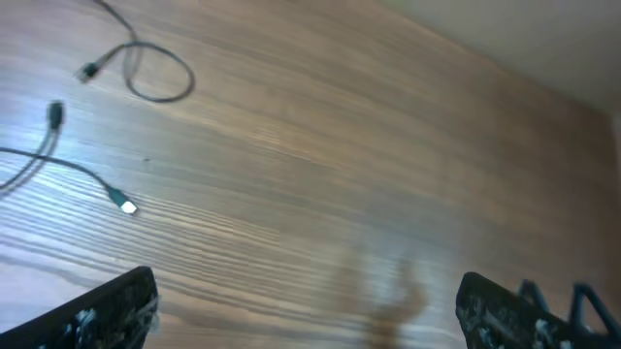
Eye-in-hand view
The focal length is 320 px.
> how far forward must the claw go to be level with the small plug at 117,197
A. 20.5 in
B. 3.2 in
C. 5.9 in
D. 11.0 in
D
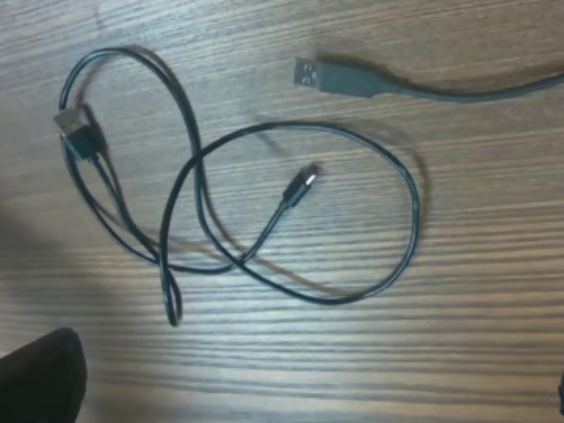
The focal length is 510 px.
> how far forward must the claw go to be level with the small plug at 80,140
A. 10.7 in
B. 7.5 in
B
